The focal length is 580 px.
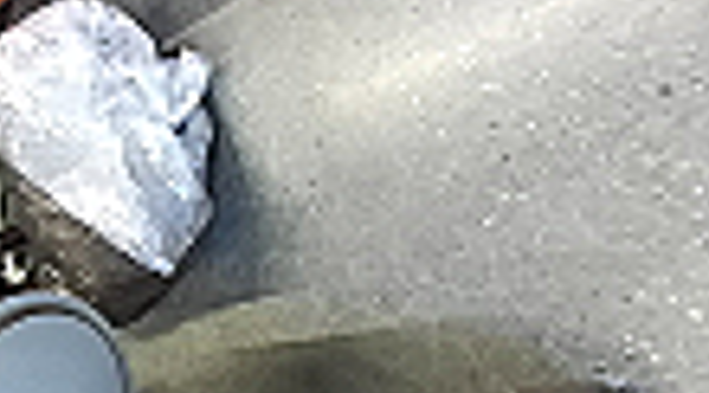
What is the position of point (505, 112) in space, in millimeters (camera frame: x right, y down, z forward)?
(117, -66, 476)

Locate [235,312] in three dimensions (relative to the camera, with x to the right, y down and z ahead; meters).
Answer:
(-0.132, 0.128, 0.633)

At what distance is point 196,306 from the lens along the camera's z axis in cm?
66.4

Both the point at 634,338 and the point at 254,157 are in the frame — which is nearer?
the point at 634,338

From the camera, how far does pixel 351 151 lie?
1.798ft

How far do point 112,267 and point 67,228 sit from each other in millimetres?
55

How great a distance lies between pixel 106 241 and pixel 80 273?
0.188ft

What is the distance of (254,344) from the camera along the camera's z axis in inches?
24.46

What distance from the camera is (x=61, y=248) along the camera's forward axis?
518 millimetres

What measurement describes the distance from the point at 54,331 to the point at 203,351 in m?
0.363

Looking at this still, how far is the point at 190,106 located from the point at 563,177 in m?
0.353

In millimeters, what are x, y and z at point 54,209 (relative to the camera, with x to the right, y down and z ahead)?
(-272, 12, 502)

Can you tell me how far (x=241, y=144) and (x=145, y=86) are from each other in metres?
0.118

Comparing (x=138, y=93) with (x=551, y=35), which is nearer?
(x=551, y=35)

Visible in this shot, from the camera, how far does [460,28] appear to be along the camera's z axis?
490 mm

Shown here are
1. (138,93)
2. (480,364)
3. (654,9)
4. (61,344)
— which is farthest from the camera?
(138,93)

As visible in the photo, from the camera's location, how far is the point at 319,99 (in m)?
0.561

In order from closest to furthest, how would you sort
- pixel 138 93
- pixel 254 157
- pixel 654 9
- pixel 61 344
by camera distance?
pixel 61 344
pixel 654 9
pixel 138 93
pixel 254 157

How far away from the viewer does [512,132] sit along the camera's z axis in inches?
18.63

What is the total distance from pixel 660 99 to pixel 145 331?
0.602 metres

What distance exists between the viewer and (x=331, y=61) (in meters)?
0.552

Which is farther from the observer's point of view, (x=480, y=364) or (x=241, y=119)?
(x=241, y=119)

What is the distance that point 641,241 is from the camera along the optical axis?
433 mm
